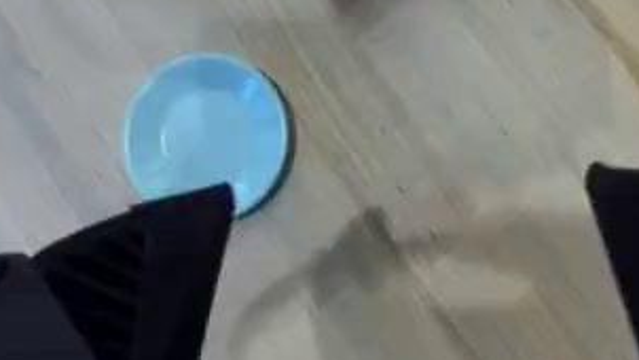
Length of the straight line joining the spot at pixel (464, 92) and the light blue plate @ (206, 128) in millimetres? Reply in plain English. They're about 122 mm apart.
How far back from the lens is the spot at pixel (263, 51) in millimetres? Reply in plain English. The spot at pixel (263, 51) sits about 369 mm away.
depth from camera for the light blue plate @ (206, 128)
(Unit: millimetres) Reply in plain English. Depth: 372 mm.
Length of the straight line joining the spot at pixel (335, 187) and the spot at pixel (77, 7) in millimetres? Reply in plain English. It's about 157 mm.
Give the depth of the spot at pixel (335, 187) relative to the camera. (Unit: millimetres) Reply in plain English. Estimated at 361 mm.
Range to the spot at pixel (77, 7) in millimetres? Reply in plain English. 390 mm, roughly.
